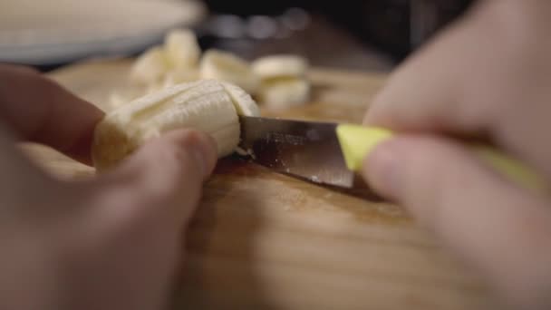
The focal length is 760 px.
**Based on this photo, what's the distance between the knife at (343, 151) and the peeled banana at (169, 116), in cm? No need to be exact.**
7 cm.

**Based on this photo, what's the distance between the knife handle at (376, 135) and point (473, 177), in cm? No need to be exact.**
5 cm.

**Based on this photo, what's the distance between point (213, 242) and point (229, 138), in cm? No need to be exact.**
6 cm.

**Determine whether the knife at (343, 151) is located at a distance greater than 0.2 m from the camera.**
Yes.

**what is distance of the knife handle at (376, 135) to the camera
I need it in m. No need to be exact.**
0.28 m.

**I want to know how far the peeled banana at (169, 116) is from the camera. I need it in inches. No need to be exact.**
12 in.

